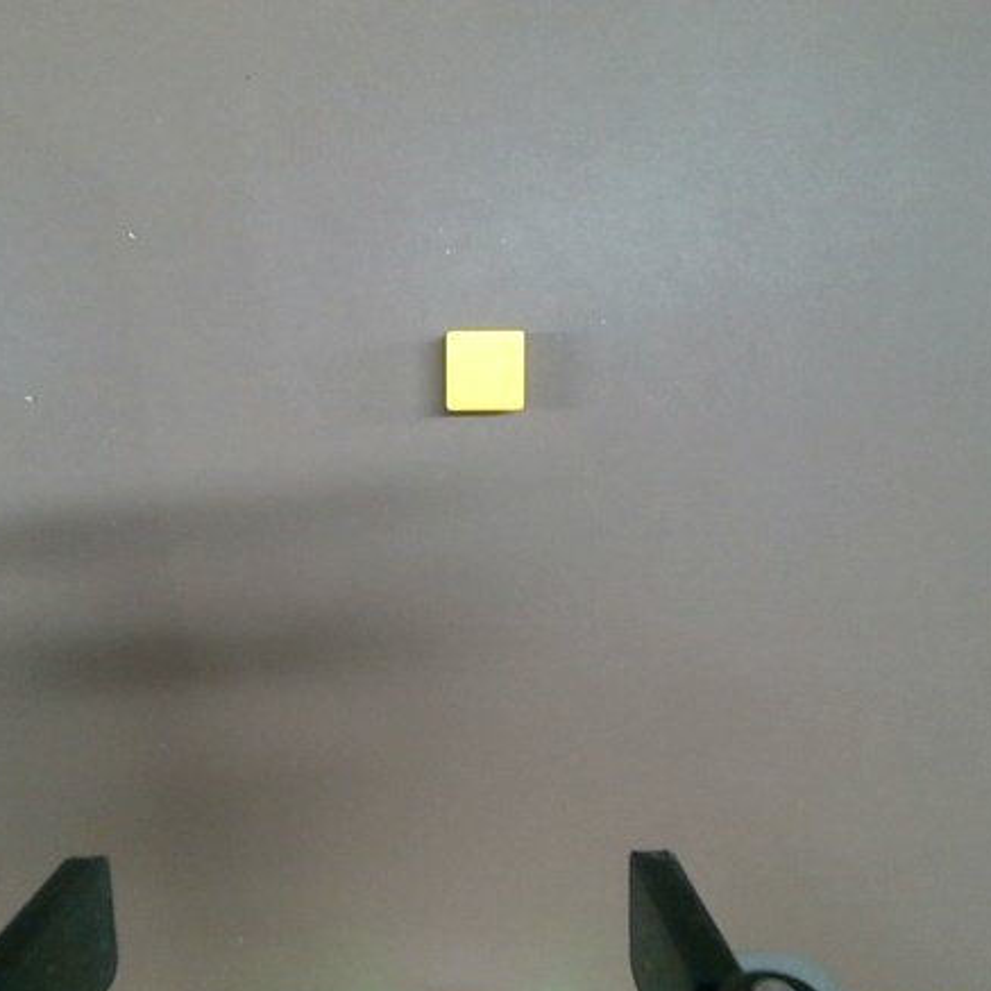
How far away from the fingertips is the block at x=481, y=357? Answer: Around 43.5 cm, I'd say.
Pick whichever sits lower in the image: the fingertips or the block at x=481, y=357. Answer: The fingertips are lower in the image.
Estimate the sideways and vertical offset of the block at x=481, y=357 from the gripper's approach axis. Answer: The gripper should go 4.8 cm to the right and 13.4 cm up.
